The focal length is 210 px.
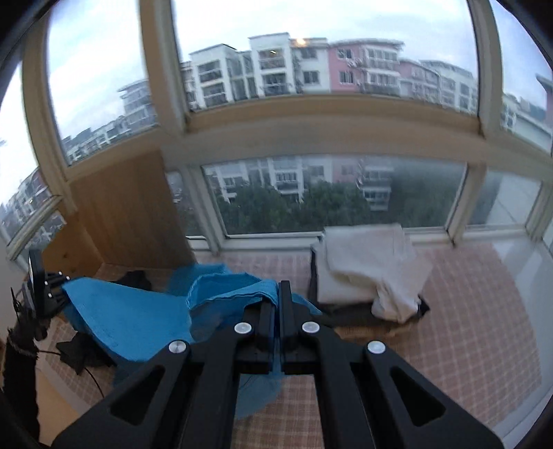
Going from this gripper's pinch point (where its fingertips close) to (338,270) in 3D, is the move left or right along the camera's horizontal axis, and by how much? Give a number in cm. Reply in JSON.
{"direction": "right", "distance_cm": 12.3}

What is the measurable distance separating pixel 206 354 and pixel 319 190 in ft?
1.884

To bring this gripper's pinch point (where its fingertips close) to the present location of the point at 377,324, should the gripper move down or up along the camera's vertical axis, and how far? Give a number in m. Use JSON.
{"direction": "down", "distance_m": 0.156}

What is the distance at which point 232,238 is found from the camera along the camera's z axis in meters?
0.748

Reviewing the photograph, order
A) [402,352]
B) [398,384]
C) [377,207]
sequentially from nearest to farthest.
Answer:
[398,384] → [402,352] → [377,207]

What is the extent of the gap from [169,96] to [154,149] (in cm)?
14.8

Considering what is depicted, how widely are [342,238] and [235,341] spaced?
1.447 feet

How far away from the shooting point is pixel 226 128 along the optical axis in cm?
43.9

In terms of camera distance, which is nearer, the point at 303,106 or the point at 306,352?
the point at 306,352

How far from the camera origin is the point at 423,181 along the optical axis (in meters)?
0.527

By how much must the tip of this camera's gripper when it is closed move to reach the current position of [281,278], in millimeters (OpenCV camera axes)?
(11, 106, 489)

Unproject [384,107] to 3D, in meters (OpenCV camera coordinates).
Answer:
(0.244, -0.282, 0.382)

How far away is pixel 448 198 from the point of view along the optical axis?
548 millimetres

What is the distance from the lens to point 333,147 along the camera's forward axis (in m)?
0.445

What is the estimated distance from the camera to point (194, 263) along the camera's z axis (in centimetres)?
66.3

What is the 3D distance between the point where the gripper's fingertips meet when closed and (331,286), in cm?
31.5

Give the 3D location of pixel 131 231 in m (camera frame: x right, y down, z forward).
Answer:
(-0.521, 0.003, 0.630)

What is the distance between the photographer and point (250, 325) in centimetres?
8.0

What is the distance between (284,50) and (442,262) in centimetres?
76.8

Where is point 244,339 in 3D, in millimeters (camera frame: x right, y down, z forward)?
(-13, 42, 73)

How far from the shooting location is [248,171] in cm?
57.7

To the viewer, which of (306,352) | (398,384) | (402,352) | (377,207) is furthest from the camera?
(377,207)

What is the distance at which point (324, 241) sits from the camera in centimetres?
48.6

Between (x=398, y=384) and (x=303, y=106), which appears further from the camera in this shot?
(x=303, y=106)

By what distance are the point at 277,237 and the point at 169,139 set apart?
459 millimetres

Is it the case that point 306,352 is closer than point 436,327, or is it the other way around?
point 306,352

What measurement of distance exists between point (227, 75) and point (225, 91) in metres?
0.043
